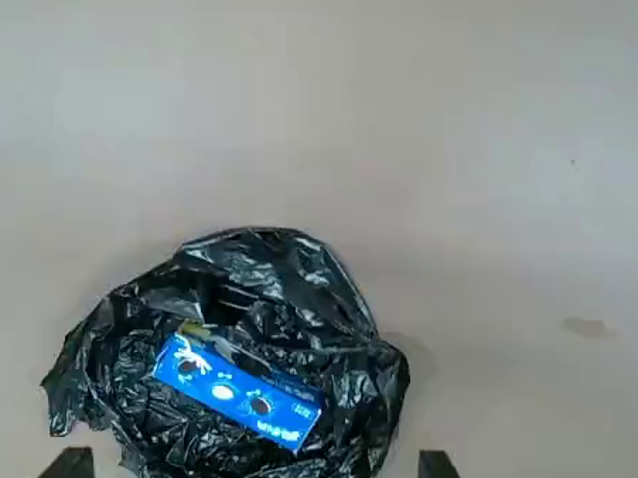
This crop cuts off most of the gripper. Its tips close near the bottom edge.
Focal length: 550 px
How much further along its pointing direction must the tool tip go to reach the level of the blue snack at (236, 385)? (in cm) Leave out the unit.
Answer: 40.3
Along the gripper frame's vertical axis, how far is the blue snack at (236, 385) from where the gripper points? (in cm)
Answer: 11.0 down
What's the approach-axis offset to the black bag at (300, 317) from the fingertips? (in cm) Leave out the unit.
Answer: 36.6
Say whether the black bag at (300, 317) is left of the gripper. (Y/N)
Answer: N
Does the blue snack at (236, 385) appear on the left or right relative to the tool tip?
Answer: left
